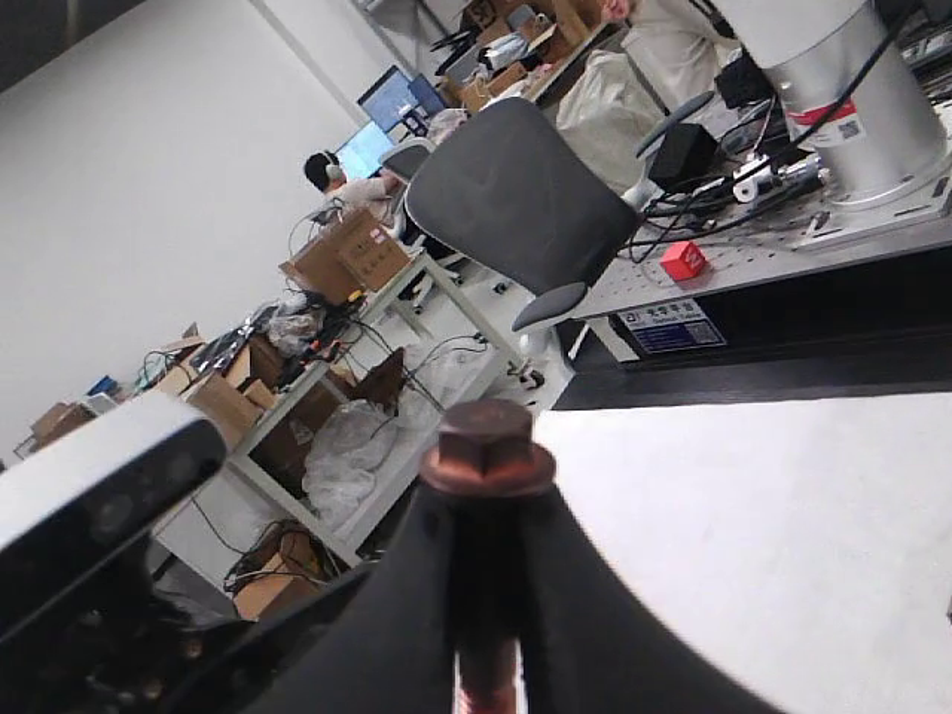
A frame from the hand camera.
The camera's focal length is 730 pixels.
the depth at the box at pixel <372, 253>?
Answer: 2511 mm
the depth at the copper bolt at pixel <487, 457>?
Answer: 99 mm
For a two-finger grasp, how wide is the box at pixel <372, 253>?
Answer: 207 mm
